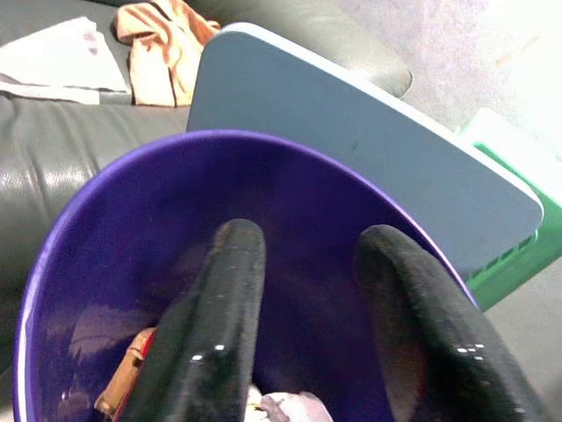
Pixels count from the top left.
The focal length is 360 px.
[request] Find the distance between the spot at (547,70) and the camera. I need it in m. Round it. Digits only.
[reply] 0.82
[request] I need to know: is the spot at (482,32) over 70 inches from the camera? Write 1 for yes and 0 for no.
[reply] 0
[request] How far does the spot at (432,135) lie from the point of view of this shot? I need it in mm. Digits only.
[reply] 328
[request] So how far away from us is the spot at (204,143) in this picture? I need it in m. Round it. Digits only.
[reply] 0.25
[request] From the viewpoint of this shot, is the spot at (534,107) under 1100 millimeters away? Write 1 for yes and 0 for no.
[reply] 1
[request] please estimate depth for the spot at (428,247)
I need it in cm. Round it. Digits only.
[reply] 30
